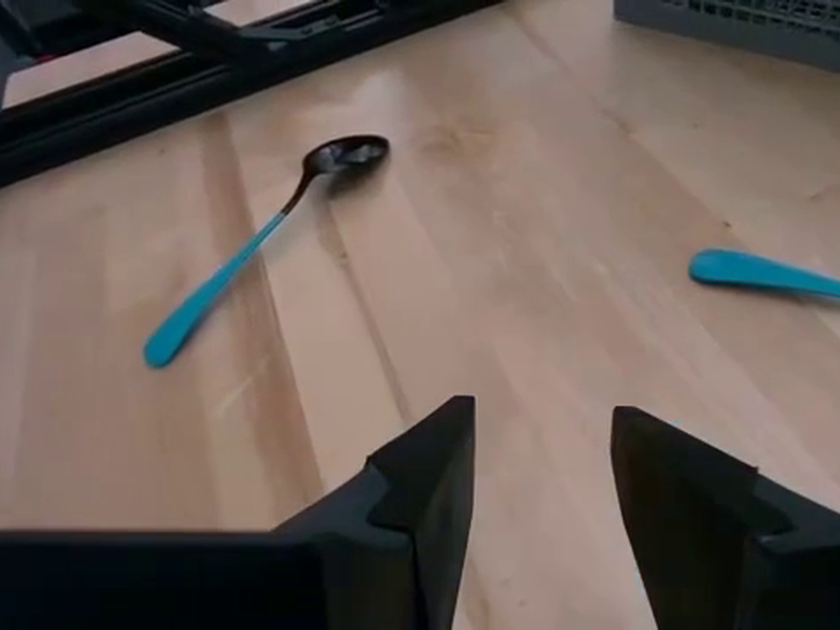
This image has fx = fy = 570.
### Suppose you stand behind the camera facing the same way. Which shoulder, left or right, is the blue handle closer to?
Right.

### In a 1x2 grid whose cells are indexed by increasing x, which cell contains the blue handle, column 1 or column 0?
Column 1.

